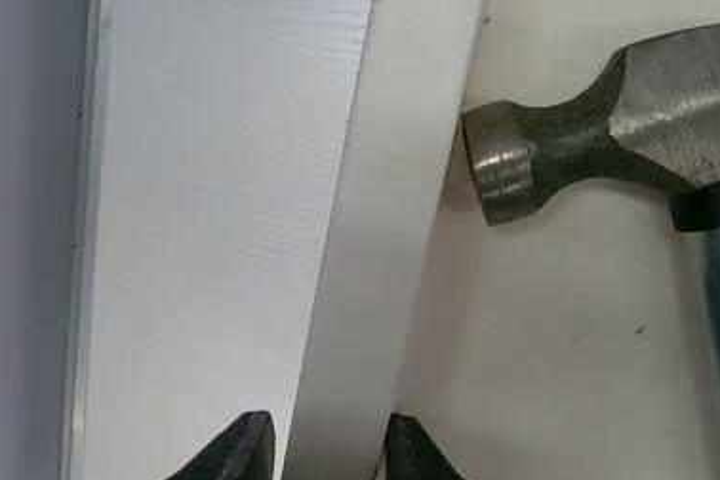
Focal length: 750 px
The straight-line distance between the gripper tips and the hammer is 84 millimetres.
